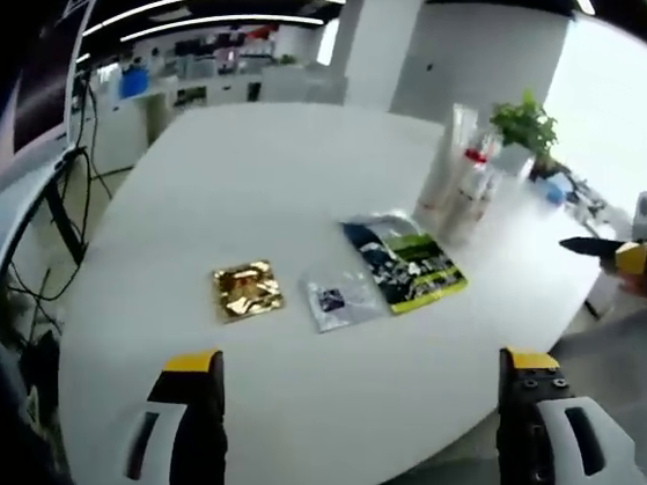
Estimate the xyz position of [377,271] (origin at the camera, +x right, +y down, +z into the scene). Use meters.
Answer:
(0.060, 0.032, 0.264)

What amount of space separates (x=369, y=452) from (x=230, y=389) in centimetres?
11.4

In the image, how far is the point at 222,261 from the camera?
252mm

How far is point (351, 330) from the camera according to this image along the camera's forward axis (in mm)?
209

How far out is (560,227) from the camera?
18.64 inches

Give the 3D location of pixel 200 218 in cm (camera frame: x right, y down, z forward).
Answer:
(-16.7, -3.3, 30.1)

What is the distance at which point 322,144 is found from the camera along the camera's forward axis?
1.822ft

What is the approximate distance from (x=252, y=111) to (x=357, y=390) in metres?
0.891

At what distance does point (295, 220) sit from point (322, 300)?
0.414 feet

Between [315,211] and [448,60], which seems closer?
[315,211]

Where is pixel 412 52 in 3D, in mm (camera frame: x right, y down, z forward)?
(1117, -2635, 2459)

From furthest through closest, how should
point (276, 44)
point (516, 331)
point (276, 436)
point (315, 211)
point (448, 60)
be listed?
point (276, 44) > point (448, 60) > point (315, 211) > point (516, 331) > point (276, 436)

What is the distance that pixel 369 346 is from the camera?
198 millimetres

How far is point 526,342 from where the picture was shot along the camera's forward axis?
0.200 metres

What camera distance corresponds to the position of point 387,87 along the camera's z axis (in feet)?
7.984

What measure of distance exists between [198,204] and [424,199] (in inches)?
12.81

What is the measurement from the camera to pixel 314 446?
0.427 ft

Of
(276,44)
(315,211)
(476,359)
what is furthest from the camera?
(276,44)

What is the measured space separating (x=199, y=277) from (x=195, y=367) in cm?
16.6

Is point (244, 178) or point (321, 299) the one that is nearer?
point (321, 299)

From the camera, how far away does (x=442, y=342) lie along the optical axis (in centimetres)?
20.5

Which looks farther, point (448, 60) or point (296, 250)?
point (448, 60)

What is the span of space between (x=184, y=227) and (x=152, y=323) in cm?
14.0
